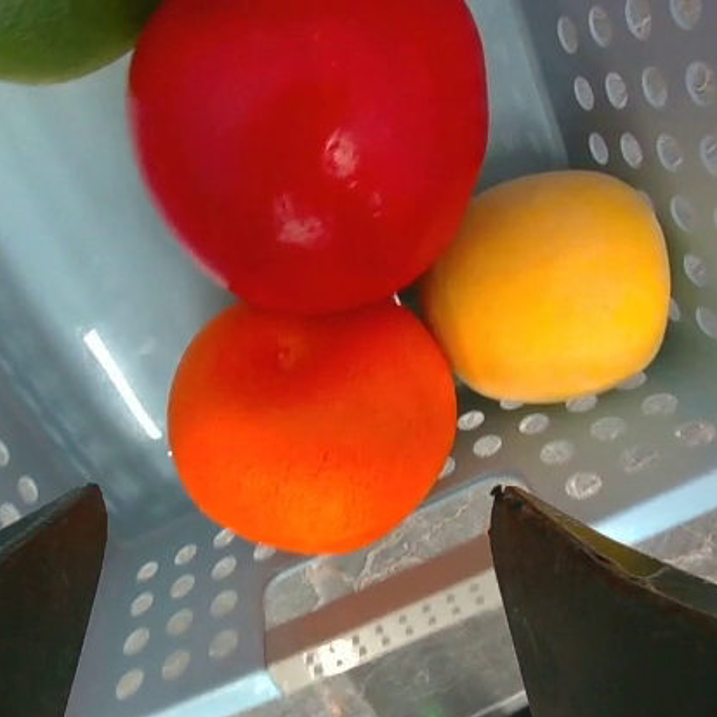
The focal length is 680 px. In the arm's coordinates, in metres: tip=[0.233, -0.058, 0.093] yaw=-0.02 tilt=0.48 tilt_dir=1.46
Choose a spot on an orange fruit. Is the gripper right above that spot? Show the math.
Orange fruit: pixel (313, 420)
Where the gripper would land: (293, 478)
Gap right in the image ≈ 0.005 m
Gap up in the image ≈ 0.013 m
Image right, in the arm's axes = (cos(yaw), sin(yaw)) = (cos(-0.02), sin(-0.02)) = (1.000, -0.020)
Image up, in the arm's axes = (-sin(yaw), cos(yaw)) = (0.020, 1.000)
Move = gap right × image right + gap up × image up = 0.005 × (1.000, -0.020) + 0.013 × (0.020, 1.000) = (0.005, 0.013) m
Target = tip + move = (0.233, -0.058) + (0.005, 0.013) = (0.238, -0.045) m
Length of the move = √(0.005² + 0.013²) = 0.014 m
Lined up (within 0.02 m)? 0.014 < 0.02, so yes
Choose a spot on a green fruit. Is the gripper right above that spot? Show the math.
Green fruit: pixel (32, 42)
Where the gripper would land: (293, 478)
Gap right in the image ≈ -0.052 m
Gap up in the image ≈ 0.091 m
Image right, in the arm's axes = (cos(yaw), sin(yaw)) = (cos(-0.02), sin(-0.02)) = (1.000, -0.020)
Image up, in the arm's axes = (-sin(yaw), cos(yaw)) = (0.020, 1.000)
Move = gap right × image right + gap up × image up = -0.052 × (1.000, -0.020) + 0.091 × (0.020, 1.000) = (-0.050, 0.092) m
Target = tip + move = (0.233, -0.058) + (-0.050, 0.092) = (0.183, 0.034) m
Length of the move = √((-0.050)² + 0.092²) = 0.105 m
Lined up (within 0.02 m)? 0.105 ≥ 0.02, so no
